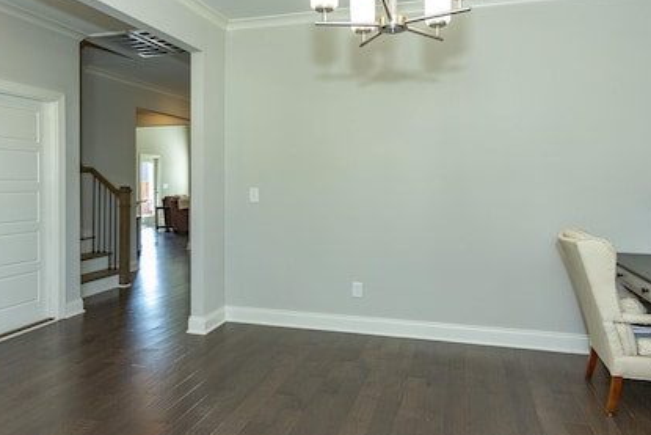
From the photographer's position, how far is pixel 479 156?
12.4 feet

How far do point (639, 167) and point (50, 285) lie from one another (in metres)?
5.18

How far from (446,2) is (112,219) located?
17.1 feet

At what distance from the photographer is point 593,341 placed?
3021 millimetres

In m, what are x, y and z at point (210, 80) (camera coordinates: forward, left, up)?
(4.14, 1.02, 1.23)

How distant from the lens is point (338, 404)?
2890 mm

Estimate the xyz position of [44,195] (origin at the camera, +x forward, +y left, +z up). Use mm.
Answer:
(4448, 2637, 214)

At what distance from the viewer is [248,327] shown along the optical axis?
4337mm

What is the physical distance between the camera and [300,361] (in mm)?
3551

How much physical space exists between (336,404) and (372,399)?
0.76 ft

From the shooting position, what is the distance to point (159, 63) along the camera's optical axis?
19.2 feet

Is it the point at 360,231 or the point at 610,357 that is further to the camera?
the point at 360,231

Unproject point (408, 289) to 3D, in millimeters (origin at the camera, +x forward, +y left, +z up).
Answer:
(4028, -712, -609)

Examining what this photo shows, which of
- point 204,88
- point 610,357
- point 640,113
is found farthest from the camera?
point 204,88

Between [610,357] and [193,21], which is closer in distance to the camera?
[610,357]

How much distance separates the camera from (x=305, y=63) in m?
4.13

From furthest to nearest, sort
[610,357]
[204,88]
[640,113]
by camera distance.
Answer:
[204,88] → [640,113] → [610,357]

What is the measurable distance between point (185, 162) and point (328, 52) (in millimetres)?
10636

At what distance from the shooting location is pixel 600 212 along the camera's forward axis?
11.7 ft

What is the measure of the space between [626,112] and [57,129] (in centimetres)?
492

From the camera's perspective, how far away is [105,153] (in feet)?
21.2

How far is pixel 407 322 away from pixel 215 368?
1614 mm

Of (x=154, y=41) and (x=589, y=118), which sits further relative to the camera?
(x=154, y=41)
